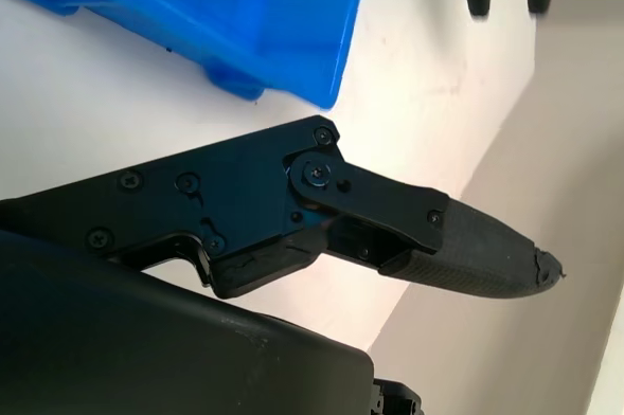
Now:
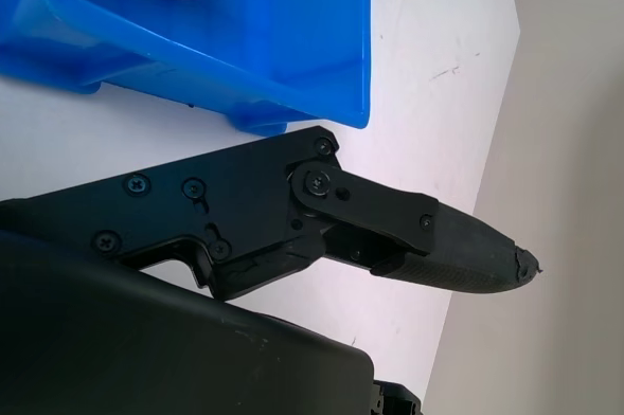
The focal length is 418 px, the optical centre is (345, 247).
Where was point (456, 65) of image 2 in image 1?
[438, 98]
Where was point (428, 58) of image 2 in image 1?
[410, 85]
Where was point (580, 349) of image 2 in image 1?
[470, 387]
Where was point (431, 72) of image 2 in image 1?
[410, 98]
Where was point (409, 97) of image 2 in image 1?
[379, 116]
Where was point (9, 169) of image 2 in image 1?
out of view
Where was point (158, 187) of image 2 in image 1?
on the gripper
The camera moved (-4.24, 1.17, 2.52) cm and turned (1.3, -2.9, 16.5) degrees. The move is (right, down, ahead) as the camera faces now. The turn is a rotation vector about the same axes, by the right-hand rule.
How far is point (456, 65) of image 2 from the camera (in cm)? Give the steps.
Match in image 1: (438, 98)
Lens distortion: small
With the camera's turn undone = (438, 98) rotated by (-1.3, 2.9, -16.5) degrees = (414, 84)
Shift in x = 414 - 456 = -42 px
Pixels from centre = 414 - 345 = 69 px
Depth = (focal length * move right - pixels from centre * move ahead) / shift = (418 * (-4.24) - 69 * 2.52) / (-42) = (-1772.32 - 173.88) / (-42) = -1946.2 / (-42) = 46.3 cm
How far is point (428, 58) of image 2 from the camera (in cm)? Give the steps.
Match in image 1: (410, 85)
Lens distortion: small
With the camera's turn undone = (410, 85) rotated by (-1.3, 2.9, -16.5) degrees = (383, 80)
Shift in x = 383 - 428 = -45 px
Pixels from centre = 383 - 345 = 38 px
Depth = (focal length * move right - pixels from centre * move ahead) / shift = (418 * (-4.24) - 38 * 2.52) / (-45) = (-1772.32 - 95.76) / (-45) = -1868.08 / (-45) = 41.5 cm
